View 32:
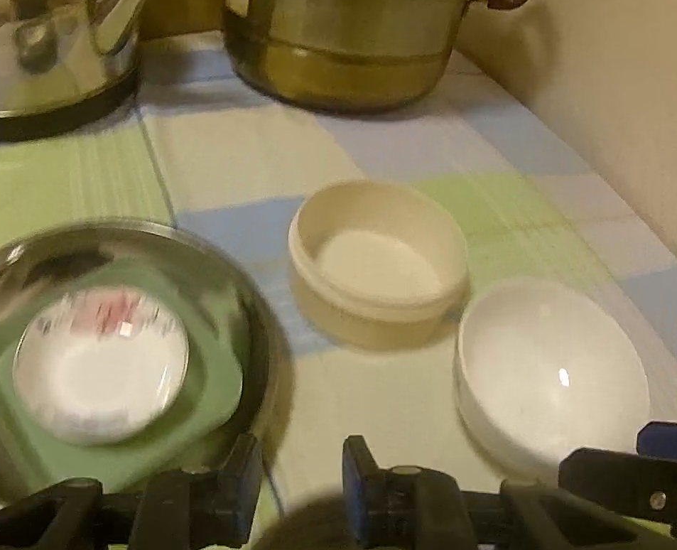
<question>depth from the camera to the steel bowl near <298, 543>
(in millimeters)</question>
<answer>~224 mm.</answer>
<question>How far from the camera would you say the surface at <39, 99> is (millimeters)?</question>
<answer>~416 mm.</answer>
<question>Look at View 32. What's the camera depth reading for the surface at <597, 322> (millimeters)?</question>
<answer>~306 mm.</answer>
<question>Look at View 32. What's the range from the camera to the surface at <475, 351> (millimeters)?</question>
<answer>~289 mm.</answer>
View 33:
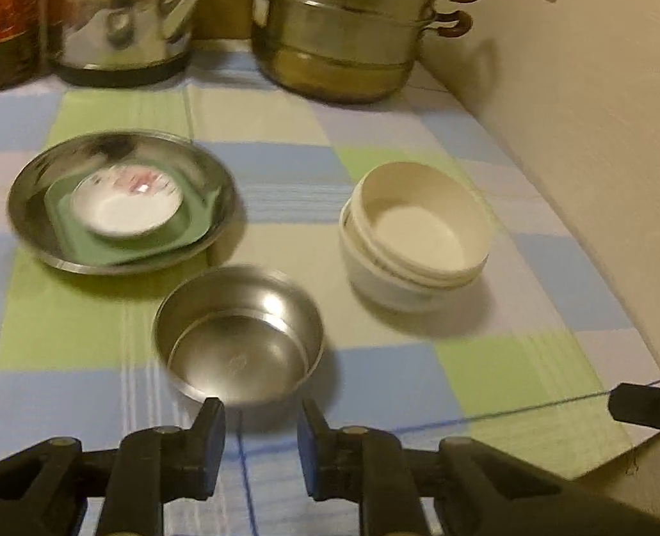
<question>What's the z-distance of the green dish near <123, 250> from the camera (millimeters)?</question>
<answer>~391 mm.</answer>
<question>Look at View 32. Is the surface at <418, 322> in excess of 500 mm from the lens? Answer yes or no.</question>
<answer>No.</answer>
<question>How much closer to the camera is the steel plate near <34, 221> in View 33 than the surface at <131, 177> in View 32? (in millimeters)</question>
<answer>59 mm.</answer>
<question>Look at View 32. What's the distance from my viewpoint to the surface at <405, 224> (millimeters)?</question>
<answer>~392 mm.</answer>
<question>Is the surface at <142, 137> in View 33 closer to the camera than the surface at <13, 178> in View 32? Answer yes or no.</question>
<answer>No.</answer>
